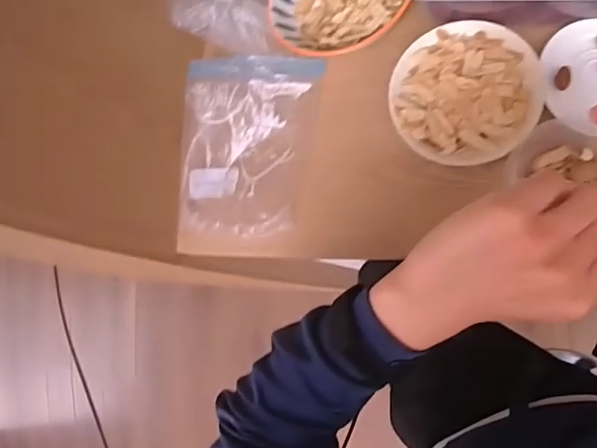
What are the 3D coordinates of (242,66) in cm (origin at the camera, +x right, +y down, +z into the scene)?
(-7.1, -17.1, 55.4)

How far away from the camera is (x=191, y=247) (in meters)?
0.586

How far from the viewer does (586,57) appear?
418 mm

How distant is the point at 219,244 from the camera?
56.3 centimetres

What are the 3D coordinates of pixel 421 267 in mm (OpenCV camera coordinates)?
(68, 25, 278)

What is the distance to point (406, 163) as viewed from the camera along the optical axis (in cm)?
50.2

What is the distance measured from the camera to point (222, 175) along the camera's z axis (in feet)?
1.899

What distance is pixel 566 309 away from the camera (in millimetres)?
225

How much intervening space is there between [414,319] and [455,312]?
0.089 ft

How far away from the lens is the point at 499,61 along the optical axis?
1.445 ft

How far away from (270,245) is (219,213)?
0.070 meters

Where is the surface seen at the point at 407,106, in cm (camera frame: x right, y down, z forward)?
(10.7, -11.7, 48.4)

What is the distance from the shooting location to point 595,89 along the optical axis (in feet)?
1.339

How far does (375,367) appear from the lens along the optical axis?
0.311 meters
